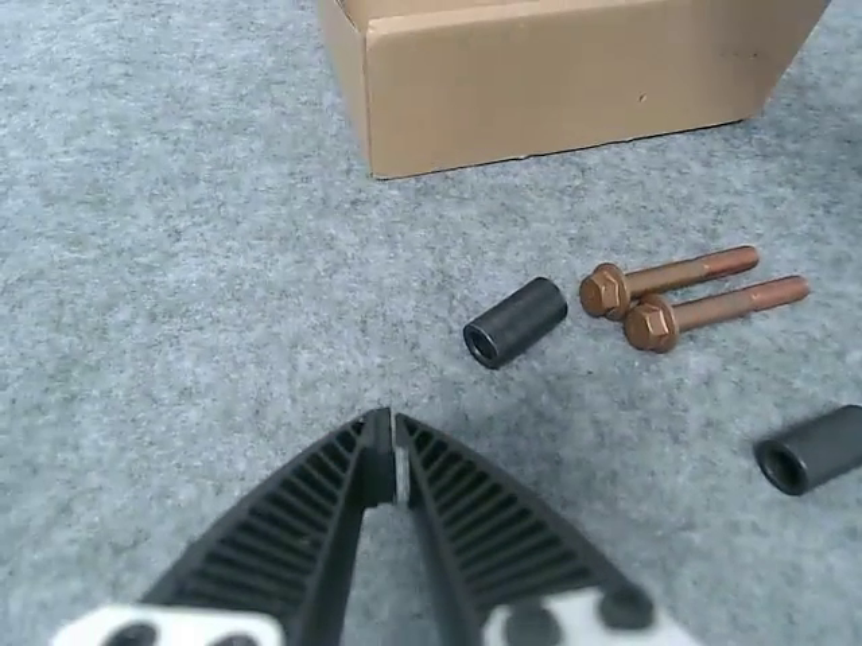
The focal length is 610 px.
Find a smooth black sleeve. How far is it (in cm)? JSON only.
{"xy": [515, 325], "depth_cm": 20.1}
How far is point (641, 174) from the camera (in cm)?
26.8
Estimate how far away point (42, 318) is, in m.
0.212
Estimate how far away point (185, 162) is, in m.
0.258
